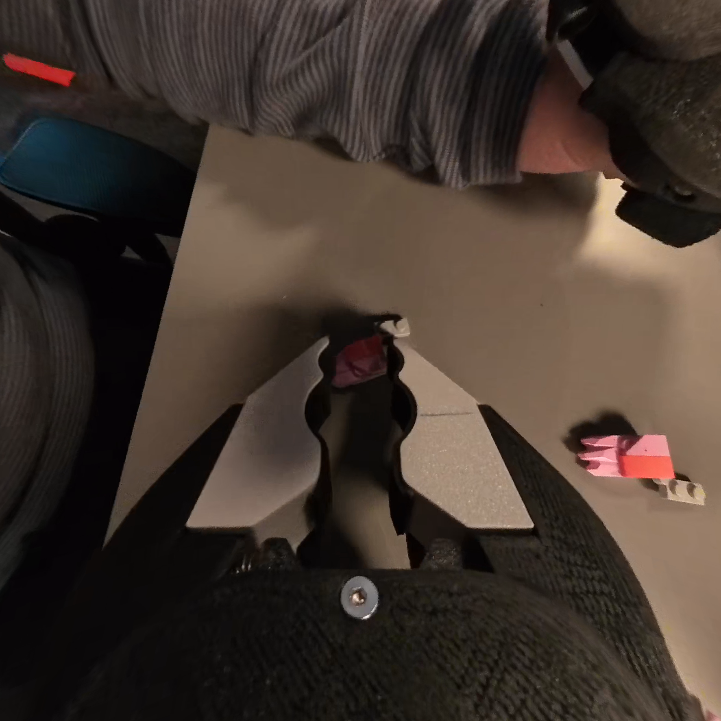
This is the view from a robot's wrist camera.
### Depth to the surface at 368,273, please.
about 0.168 meters

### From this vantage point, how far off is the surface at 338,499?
about 0.138 meters

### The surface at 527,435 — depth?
about 0.139 meters

